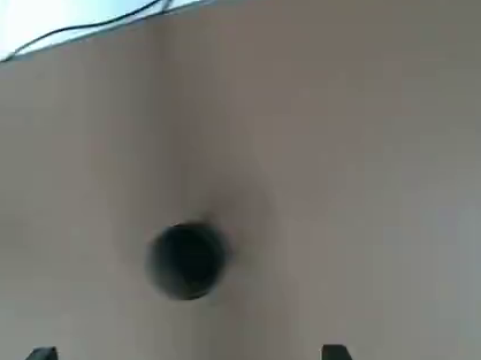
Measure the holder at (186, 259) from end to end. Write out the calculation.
True size ≈ 10.1 cm
Endpoints: (147, 260), (227, 260)
Size in the image = 227 − 147 = 80 px
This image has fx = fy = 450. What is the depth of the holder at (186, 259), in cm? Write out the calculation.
Depth = focal length × true size / size in the image = 450 × 10.1 / 80 = 56.8 cm
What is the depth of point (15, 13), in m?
0.67
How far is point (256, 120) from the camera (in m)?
0.62
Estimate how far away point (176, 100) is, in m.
0.63
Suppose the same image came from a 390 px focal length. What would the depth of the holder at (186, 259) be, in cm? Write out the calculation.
Depth = focal length × true size / size in the image = 390 × 10.1 / 80 = 49.2 cm
